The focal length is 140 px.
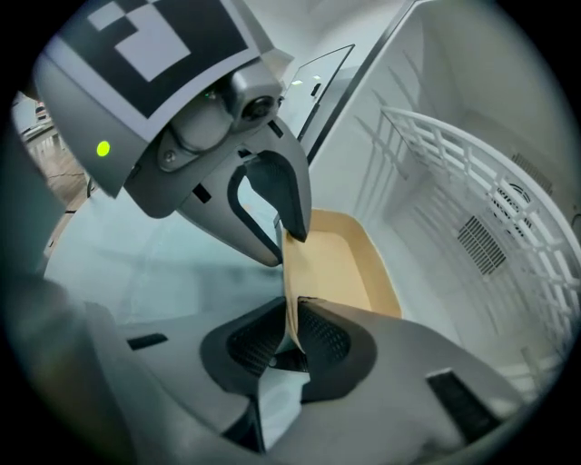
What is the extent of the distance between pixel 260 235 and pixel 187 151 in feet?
0.271

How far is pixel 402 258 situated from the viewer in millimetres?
221

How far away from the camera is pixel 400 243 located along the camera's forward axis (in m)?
0.228

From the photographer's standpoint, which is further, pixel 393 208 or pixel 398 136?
pixel 393 208

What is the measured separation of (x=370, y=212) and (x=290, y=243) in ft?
0.631

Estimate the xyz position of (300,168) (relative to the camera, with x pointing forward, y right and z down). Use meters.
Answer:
(0.121, 0.009, -0.057)

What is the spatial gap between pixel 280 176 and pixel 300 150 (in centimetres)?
3.2

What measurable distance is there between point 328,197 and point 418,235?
7.34 inches

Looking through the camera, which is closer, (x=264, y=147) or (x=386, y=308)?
(x=264, y=147)

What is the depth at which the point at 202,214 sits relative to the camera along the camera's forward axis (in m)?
0.087

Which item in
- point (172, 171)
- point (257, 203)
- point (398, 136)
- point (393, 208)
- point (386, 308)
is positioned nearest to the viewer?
point (172, 171)

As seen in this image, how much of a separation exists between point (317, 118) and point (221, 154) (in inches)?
48.72

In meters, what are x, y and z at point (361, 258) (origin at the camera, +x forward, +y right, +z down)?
(0.167, 0.093, 0.038)

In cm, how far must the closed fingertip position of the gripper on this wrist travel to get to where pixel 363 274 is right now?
11.3

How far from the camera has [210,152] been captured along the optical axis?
0.244ft

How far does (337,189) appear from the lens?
0.646 feet

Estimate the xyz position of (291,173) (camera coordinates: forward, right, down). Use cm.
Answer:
(11.8, 0.1, -5.1)

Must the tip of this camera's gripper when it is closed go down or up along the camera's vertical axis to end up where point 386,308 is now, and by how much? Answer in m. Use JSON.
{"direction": "down", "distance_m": 0.034}

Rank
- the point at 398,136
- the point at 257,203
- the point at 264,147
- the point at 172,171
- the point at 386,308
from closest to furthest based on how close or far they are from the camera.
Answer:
the point at 172,171, the point at 264,147, the point at 386,308, the point at 398,136, the point at 257,203

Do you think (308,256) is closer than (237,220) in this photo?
No

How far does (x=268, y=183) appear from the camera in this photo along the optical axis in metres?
0.131

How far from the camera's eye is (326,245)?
0.183 metres

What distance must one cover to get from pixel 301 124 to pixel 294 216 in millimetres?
1115

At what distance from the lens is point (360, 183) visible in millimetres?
197

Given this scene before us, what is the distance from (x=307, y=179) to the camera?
12.8 centimetres

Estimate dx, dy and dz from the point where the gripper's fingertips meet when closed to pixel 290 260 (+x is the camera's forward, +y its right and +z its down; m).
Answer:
(0.055, 0.007, -0.017)

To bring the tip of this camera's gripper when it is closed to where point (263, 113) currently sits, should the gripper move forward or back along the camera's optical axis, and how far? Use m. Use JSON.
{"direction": "back", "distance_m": 0.025}
